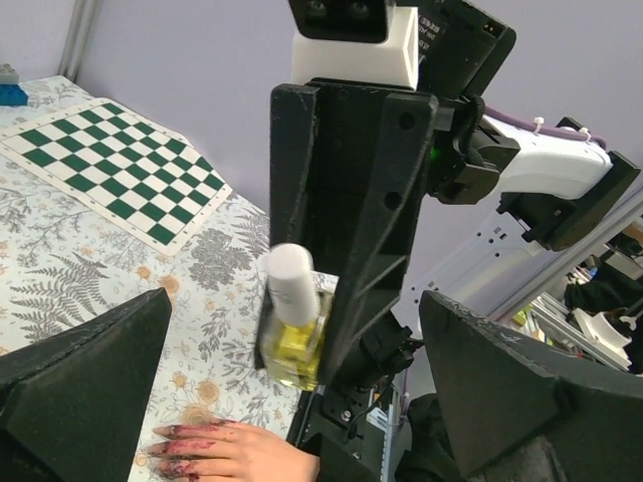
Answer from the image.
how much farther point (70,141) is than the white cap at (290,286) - 578 millimeters
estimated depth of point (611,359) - 1320 millimeters
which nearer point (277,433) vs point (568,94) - point (277,433)
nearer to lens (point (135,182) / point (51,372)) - point (51,372)
